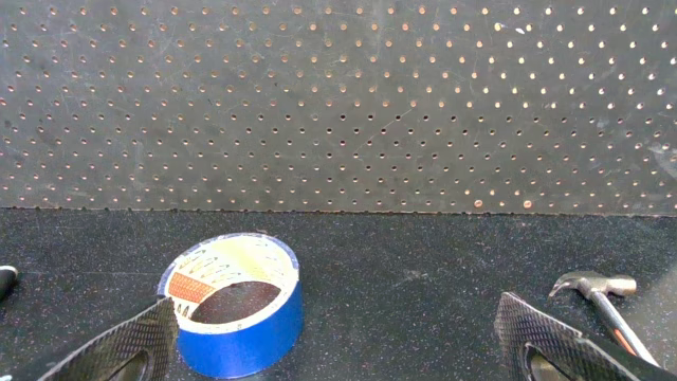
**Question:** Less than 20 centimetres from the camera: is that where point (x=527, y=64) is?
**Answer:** no

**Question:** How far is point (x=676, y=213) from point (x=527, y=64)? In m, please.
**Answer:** 0.239

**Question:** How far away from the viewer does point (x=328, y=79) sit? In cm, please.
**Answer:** 31.0

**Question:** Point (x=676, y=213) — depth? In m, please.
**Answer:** 0.358

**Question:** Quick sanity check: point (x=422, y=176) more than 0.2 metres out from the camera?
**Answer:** yes

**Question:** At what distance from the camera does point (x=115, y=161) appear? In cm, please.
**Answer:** 35.8

